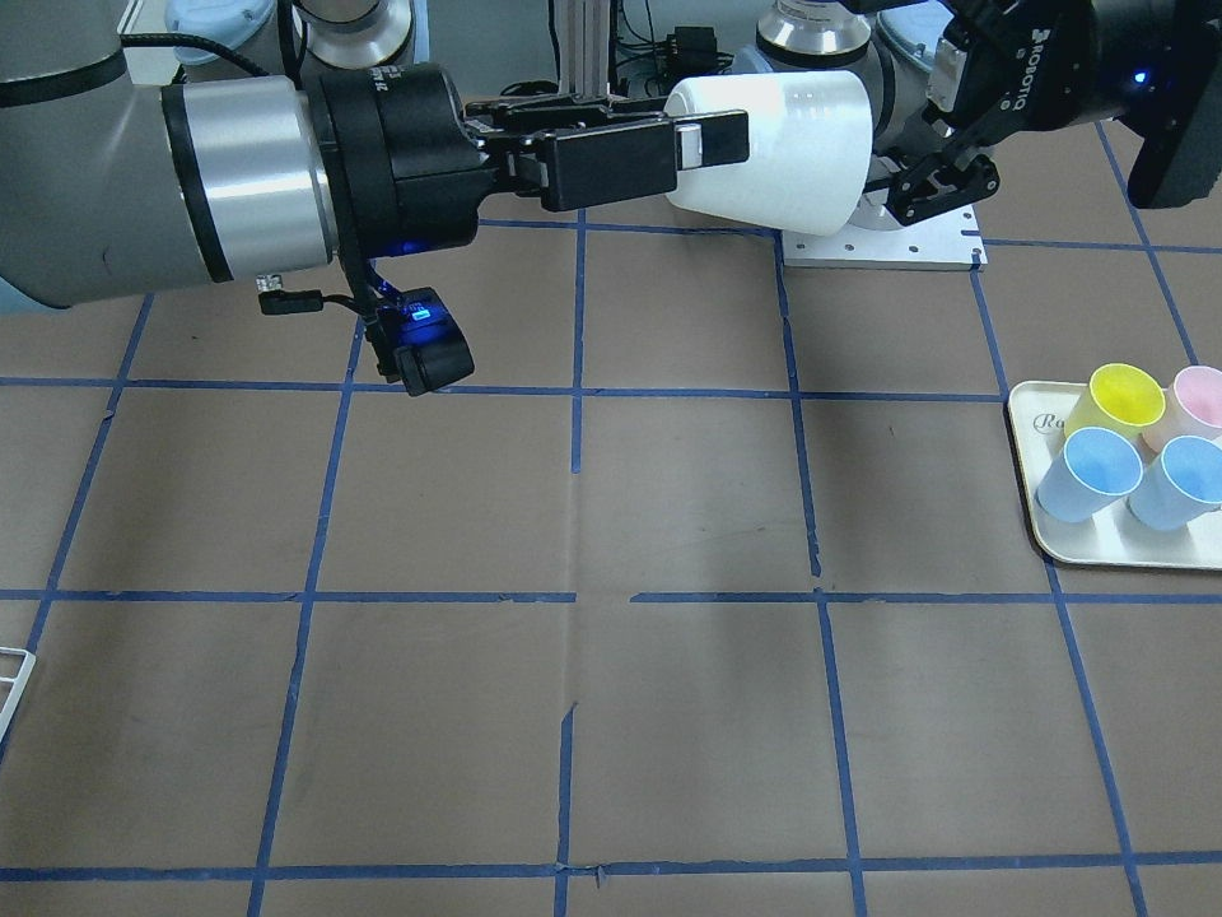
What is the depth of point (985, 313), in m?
1.05
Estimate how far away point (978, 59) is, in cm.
40.8
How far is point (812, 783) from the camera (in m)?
0.78
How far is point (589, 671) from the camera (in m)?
0.82
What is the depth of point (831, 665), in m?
0.83
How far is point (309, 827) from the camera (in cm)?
74.0
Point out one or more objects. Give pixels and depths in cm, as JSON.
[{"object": "pink cup", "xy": [1203, 401], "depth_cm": 94.3}, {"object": "yellow cup", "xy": [1118, 395], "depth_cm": 94.2}, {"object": "blue cup near tray corner", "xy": [1094, 466], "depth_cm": 90.6}]
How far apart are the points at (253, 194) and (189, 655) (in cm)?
60.9
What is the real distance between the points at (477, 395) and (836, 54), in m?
0.50
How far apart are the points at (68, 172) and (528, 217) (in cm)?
81.4
